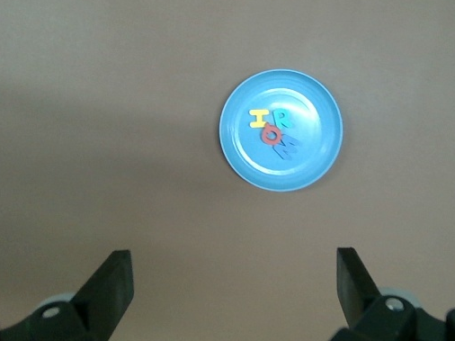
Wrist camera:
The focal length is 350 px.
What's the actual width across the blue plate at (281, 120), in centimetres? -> 19.6 centimetres.
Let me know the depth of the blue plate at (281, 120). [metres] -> 0.573 metres.
